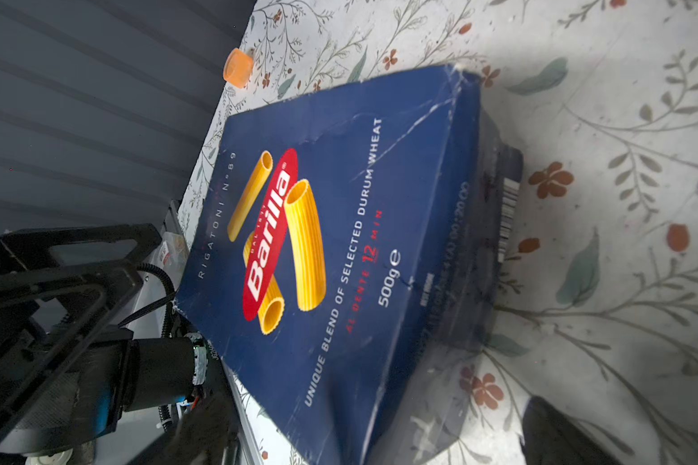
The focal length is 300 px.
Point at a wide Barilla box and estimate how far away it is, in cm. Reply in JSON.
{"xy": [341, 273], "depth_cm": 12.0}
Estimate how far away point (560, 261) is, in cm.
13.1
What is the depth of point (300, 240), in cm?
14.1
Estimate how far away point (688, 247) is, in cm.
10.6
